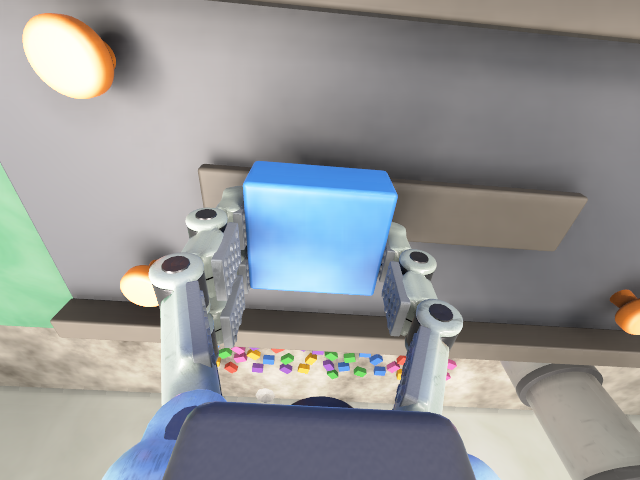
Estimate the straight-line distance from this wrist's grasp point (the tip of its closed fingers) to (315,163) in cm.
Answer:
4.2

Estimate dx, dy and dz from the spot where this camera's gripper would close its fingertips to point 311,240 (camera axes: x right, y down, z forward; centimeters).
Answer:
(-0.1, 0.0, -2.0)

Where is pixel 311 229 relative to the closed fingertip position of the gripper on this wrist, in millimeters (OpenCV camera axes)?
(-1, -4, -23)

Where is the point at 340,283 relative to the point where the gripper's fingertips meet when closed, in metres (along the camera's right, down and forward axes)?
(0.012, 0.020, -0.006)

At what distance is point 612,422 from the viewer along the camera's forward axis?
522 millimetres

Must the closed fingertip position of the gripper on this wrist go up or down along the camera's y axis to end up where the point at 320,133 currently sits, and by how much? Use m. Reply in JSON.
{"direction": "up", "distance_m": 0.053}

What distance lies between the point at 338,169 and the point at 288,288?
0.195 ft

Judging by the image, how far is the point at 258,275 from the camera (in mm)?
137

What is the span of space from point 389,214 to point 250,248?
6.0 centimetres

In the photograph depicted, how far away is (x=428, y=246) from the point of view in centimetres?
18.7

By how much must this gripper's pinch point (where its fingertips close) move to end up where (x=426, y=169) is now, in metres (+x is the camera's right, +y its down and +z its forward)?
(0.059, -0.038, 0.013)

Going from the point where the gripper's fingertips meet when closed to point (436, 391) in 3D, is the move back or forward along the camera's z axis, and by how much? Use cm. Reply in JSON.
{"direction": "back", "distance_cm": 6.6}

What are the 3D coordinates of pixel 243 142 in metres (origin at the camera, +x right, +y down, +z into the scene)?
(-0.039, -0.049, 0.151)

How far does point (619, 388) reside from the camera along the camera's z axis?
166.3 centimetres

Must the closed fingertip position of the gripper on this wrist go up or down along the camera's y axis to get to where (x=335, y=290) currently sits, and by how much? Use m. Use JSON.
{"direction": "down", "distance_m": 0.024}

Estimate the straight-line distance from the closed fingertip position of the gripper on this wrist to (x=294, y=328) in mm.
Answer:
87

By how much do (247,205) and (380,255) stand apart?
0.197ft

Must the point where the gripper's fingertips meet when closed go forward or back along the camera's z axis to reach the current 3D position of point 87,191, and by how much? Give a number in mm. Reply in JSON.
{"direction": "forward", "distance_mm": 21}

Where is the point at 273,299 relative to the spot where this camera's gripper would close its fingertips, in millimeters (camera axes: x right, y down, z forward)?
(-31, 43, 68)

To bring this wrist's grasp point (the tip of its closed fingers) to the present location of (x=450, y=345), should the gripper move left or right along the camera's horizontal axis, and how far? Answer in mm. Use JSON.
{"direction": "right", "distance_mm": 45}
